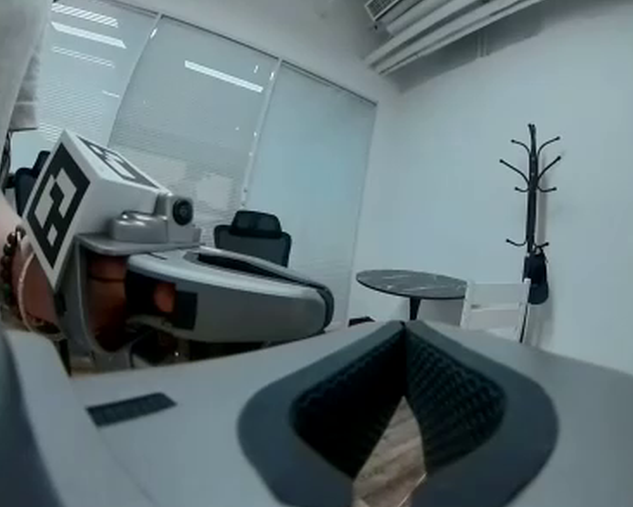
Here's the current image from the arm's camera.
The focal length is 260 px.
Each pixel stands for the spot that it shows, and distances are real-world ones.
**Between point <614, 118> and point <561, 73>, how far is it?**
51.6 cm

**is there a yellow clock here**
Nope

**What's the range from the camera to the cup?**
Not in the image

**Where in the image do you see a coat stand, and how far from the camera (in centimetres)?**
<533, 201>, 105.5 cm

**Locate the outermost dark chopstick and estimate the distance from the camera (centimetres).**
Not visible

